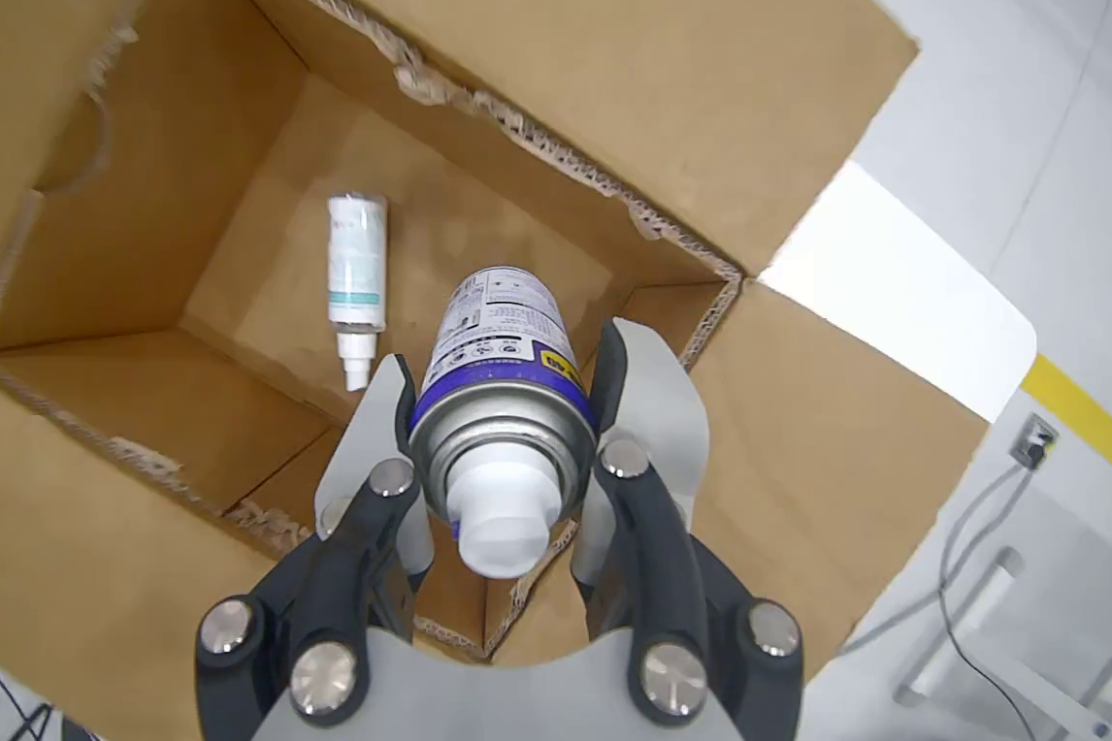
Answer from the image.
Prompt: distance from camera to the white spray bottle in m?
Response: 0.315

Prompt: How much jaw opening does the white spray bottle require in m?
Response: 0.038

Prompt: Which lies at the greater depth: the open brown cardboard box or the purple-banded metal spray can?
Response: open brown cardboard box

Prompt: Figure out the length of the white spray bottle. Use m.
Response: 0.138

